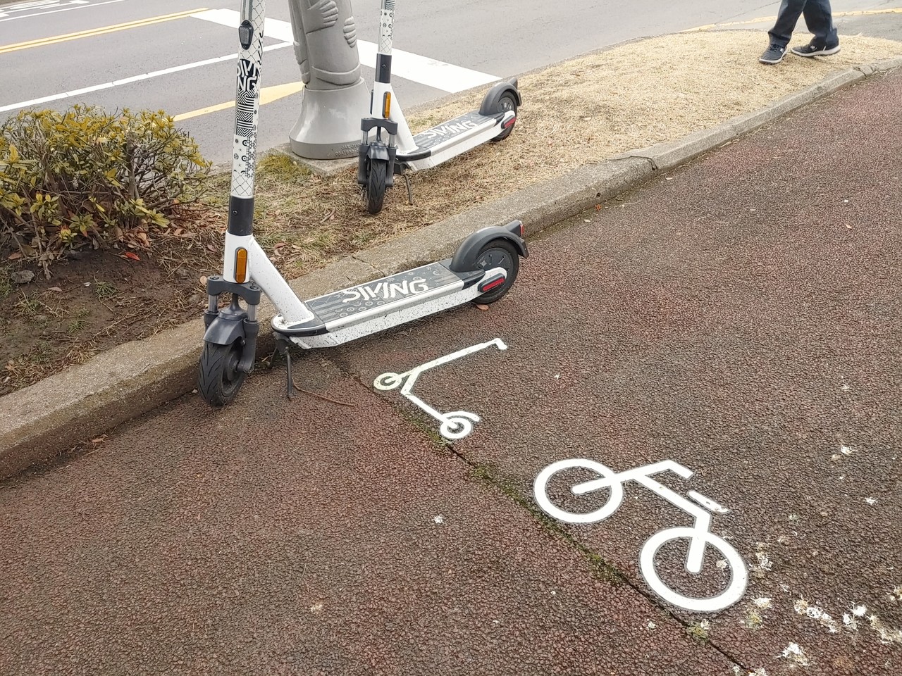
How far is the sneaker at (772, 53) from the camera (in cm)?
427.6
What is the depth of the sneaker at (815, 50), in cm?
430.1
